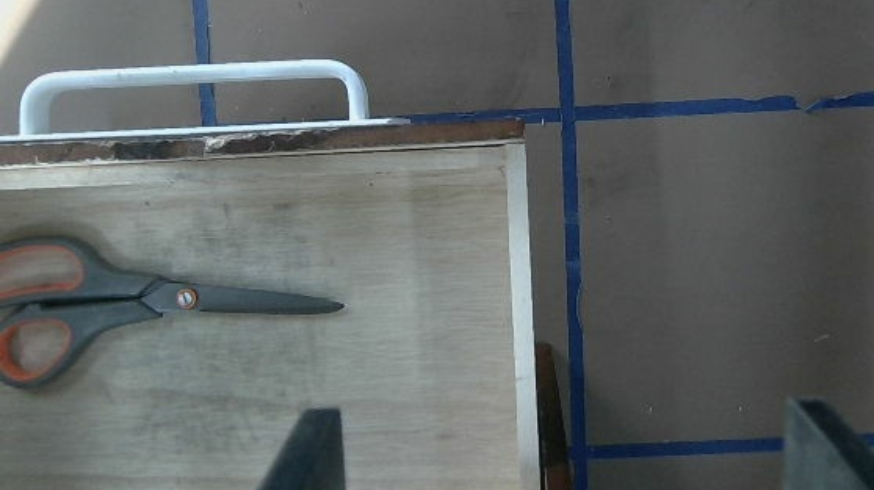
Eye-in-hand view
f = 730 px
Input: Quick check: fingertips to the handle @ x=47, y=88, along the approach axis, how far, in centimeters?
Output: 19.3 cm forward.
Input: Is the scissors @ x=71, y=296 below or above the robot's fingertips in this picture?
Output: In the picture, the scissors @ x=71, y=296 is above the robot's fingertips.
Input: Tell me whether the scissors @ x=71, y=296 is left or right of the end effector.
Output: That's left.
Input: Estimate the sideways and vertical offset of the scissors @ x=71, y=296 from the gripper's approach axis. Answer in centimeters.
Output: Move the gripper 23.9 cm left and 3.9 cm down.
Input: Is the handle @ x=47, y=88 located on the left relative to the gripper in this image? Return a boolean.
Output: True
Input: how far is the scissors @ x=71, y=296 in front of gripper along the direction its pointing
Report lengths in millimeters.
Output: Approximately 212 mm.
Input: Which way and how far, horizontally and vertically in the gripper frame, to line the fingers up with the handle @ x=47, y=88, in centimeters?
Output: Aligning the claw with the handle @ x=47, y=88 in the gripper frame takes 23.2 cm left and 7.0 cm up.
